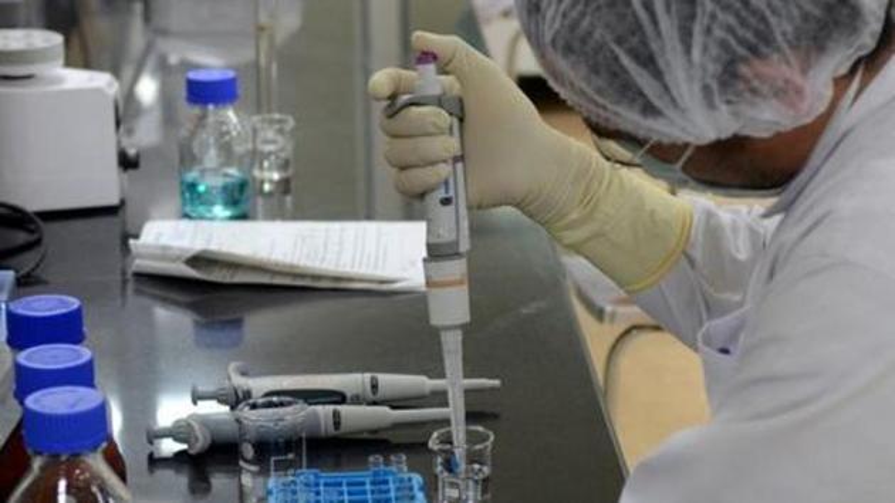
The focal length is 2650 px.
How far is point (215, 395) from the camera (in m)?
2.05
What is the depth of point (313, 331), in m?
2.21
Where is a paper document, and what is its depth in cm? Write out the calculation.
Position in the image: (284, 252)
Edges: (131, 249), (424, 255)
Size in pixels = sqrt((424 - 131)^2 + (255 - 249)^2) = 293 px
Physical size: about 25.8 cm
Distance = focal length * physical size / size in pixels = 2650 * 25.8 / 293 = 233.3 cm
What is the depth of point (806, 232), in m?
1.79
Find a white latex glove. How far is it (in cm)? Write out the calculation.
Position in the image: (529, 166)
Edges: (378, 73), (676, 257)
Size in pixels = sqrt((676 - 378)^2 + (257 - 73)^2) = 350 px
Physical size: about 28.5 cm
Distance = focal length * physical size / size in pixels = 2650 * 28.5 / 350 = 215.8 cm
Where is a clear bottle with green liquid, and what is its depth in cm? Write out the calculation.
Position in the image: (215, 149)
Edges: (212, 68), (216, 219)
Size in pixels = sqrt((216 - 212)^2 + (219 - 68)^2) = 151 px
Physical size: about 14.1 cm
Distance = focal length * physical size / size in pixels = 2650 * 14.1 / 151 = 247.5 cm
